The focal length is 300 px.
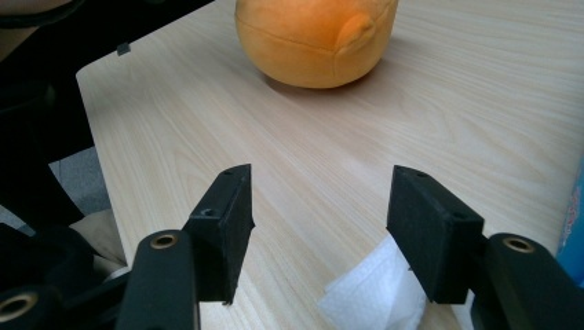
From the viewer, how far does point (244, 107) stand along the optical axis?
11.94 inches

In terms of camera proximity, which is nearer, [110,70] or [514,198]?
[514,198]

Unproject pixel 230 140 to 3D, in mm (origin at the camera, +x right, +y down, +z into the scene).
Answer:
(-56, -22, 273)

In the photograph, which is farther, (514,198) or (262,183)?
(262,183)

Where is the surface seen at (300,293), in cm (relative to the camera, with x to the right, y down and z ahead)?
(0.5, 7.2, 16.7)

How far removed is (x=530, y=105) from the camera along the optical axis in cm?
21.5

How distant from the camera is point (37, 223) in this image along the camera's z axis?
429mm

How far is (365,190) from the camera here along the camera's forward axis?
7.95 inches

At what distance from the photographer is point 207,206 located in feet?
0.24

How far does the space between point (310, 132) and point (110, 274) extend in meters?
0.24

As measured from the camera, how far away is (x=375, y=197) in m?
0.20

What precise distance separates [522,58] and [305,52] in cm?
18.4

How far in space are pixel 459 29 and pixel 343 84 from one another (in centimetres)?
13.5

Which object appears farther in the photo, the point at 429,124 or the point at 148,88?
the point at 148,88

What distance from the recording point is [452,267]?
7.0cm

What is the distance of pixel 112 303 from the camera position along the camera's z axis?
6.1 centimetres

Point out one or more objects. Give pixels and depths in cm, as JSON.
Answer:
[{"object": "crumpled white tissue", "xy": [375, 292], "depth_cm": 15.4}]

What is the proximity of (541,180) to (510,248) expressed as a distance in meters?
0.15
